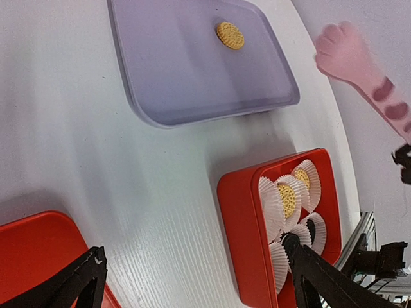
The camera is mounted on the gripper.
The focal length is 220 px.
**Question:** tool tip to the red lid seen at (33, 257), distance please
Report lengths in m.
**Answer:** approx. 0.143 m

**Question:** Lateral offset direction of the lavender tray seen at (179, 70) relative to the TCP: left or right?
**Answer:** left

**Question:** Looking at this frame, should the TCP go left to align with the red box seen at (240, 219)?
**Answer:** no

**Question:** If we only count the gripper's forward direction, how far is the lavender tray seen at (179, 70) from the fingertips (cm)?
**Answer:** approx. 19.5 cm

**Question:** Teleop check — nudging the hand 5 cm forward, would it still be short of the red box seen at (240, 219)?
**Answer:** yes

